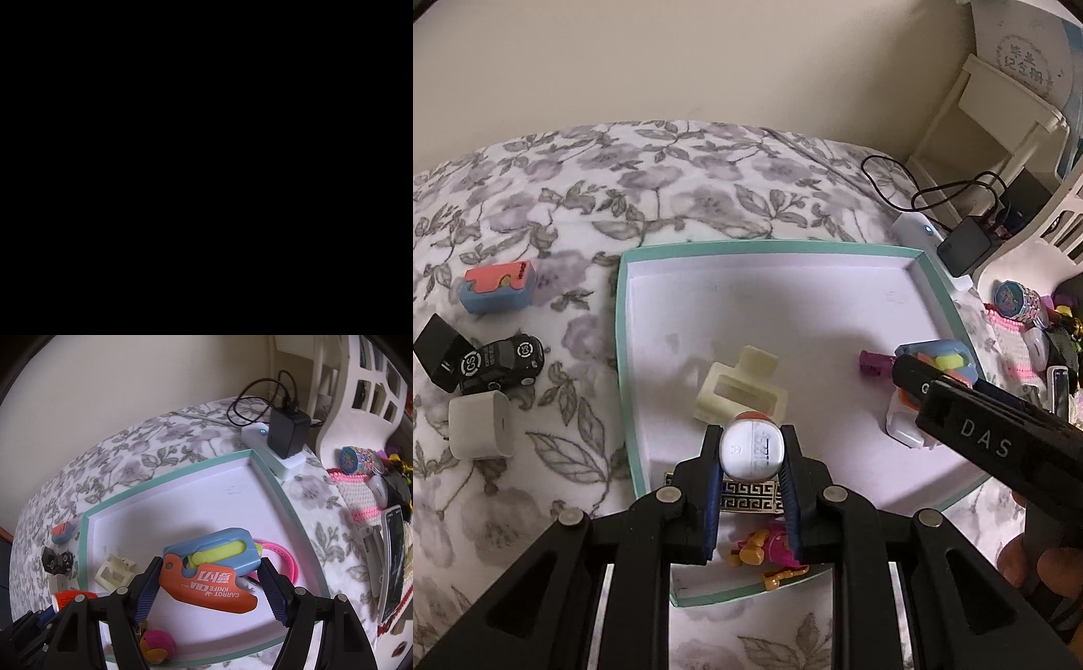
Looking at the spot at (117, 448) and the black power adapter at pixel (289, 434), the camera sits closer to the black power adapter at pixel (289, 434).
As the crow flies, the black power adapter at pixel (289, 434) to the spot at (325, 452) is 14 centimetres.
In this image, the depth of the spot at (325, 452) is roughly 22 centimetres.
The spot at (197, 445) is at a depth of 27 centimetres.
The depth of the spot at (182, 509) is 21 centimetres.
Looking at the spot at (155, 637) and the spot at (225, 416), the one further back is the spot at (225, 416).
Taking depth into account, the spot at (197, 445) and the spot at (292, 516) are 20 centimetres apart.
